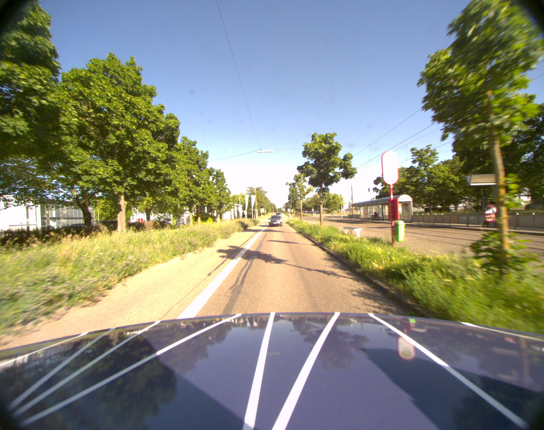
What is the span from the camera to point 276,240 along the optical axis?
476 inches

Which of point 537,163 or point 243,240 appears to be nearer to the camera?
point 243,240

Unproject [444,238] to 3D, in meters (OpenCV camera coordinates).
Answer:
(9.07, 1.14, 10.11)

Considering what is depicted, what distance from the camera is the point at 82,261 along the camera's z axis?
16.0 feet

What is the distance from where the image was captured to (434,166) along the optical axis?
36.2m

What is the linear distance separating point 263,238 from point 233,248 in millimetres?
3916

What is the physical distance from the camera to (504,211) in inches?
105

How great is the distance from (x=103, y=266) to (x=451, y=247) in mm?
11919

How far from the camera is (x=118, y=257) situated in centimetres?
491

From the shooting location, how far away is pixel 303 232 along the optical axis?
15.1m

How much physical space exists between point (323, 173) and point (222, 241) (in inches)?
319

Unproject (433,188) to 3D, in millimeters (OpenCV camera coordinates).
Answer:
(27901, -4970, 33139)

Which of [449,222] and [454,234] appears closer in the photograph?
[454,234]

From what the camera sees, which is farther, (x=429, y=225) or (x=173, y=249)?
(x=429, y=225)

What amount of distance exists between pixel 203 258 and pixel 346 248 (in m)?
5.53

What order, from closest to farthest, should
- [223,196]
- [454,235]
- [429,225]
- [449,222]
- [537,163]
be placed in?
[454,235], [449,222], [429,225], [537,163], [223,196]

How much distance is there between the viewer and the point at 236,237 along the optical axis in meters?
15.0

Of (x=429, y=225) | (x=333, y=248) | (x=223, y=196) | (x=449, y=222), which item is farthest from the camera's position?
(x=223, y=196)

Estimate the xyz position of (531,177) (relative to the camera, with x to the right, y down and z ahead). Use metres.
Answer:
(28.25, -4.35, 20.92)

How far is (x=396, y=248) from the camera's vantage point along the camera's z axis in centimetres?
652

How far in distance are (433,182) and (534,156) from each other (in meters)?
12.8

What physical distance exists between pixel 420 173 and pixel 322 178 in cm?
3379

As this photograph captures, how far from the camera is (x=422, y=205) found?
156 feet
